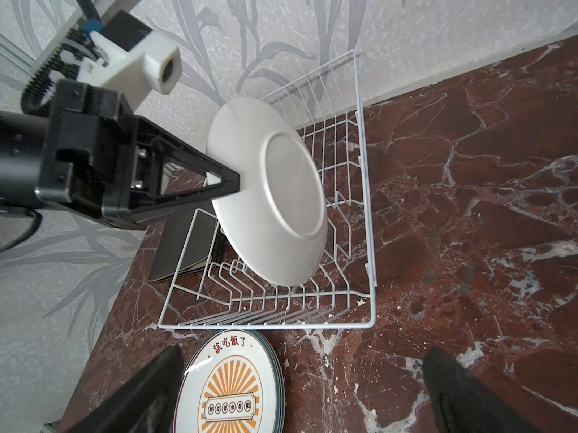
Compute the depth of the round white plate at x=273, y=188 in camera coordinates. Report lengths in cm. Maybe 23.1 cm.
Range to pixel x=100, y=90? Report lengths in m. About 0.146 m from the camera.
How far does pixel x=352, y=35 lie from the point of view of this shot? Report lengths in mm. Close to 467 mm.
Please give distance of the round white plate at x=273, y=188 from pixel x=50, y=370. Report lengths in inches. They're about 31.9 in apart.
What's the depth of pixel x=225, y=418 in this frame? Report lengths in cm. 36.3 cm.
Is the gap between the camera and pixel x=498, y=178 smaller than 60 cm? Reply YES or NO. YES.
